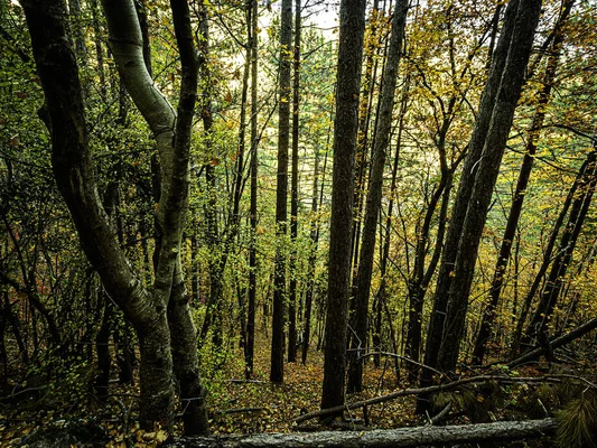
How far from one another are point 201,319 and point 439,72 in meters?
8.25

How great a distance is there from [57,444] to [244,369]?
22.6 feet

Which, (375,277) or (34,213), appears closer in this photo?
(34,213)

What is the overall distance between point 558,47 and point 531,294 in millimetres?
5989

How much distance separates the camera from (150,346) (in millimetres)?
2290

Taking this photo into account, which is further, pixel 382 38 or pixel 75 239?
pixel 382 38

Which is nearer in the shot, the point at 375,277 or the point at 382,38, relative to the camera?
the point at 382,38

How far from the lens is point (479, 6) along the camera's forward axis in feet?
20.8

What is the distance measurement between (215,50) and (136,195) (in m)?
3.53

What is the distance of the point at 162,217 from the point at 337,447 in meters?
2.71

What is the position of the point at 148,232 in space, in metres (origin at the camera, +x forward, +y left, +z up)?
(4.98, 2.73, -0.15)

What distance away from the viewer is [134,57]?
2.35 m

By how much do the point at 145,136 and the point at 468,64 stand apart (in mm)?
7241

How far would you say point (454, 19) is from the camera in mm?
6513

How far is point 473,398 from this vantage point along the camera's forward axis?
320cm

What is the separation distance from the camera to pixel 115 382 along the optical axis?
6.10 metres

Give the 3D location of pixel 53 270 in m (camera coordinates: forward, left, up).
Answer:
(5.05, 4.52, -0.86)

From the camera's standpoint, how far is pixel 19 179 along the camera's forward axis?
3.99m

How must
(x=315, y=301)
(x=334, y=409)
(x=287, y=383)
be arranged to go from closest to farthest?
(x=334, y=409)
(x=287, y=383)
(x=315, y=301)

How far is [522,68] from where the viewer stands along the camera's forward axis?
11.3ft

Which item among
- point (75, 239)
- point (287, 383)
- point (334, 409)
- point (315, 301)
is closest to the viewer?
point (334, 409)

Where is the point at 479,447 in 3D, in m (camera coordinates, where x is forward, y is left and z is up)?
(2.87, -1.90, -2.34)

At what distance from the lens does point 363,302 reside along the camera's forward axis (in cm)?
628
